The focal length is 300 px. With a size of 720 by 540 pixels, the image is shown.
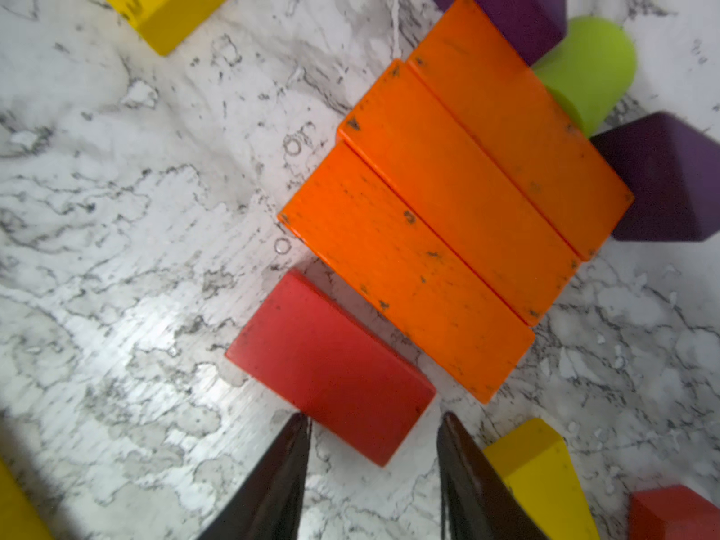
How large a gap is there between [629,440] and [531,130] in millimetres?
130

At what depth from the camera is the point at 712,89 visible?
0.119 m

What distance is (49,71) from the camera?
0.091 meters

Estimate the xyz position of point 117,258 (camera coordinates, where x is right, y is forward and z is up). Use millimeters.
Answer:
(-74, 97, 3)

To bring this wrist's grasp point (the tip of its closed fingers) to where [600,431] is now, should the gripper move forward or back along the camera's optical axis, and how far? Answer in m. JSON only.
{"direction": "forward", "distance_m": 0.027}

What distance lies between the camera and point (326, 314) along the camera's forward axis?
0.296 feet

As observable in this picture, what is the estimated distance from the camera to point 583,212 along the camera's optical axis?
0.099 meters

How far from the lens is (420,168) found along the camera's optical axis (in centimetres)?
9.1

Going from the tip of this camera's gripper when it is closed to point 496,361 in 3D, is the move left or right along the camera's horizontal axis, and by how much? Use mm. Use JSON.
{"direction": "right", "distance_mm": 40}

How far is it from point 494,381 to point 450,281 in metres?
0.036

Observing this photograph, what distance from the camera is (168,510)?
104mm

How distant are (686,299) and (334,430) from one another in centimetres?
15.7

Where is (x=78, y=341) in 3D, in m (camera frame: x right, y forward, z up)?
(-0.085, 0.097, -0.020)

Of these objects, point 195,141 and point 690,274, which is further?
point 690,274

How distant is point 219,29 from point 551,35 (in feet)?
0.324

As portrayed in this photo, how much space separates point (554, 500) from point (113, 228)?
169 millimetres

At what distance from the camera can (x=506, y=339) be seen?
0.326 ft

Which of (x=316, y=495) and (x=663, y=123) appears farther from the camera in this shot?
(x=316, y=495)

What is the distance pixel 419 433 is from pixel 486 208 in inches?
3.15

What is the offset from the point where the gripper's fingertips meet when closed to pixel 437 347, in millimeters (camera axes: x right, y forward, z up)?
(19, 1, 25)

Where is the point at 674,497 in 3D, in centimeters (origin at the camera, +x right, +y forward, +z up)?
(13.5, 12.5, -9.1)

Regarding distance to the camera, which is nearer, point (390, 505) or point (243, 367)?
point (243, 367)

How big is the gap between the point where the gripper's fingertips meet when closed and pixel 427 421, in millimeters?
27

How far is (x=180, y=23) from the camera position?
0.089 metres

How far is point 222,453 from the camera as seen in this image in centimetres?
10.5
